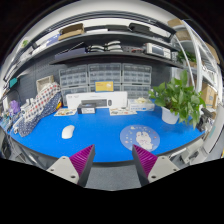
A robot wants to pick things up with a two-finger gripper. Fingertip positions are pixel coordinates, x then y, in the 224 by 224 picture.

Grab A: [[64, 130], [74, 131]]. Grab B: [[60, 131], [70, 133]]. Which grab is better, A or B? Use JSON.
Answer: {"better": "A", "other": "finger_hits_object"}

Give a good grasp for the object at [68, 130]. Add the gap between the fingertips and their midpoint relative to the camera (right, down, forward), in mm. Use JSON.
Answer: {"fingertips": [[61, 135], [75, 129]], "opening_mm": 90, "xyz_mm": [-249, 118, 444]}

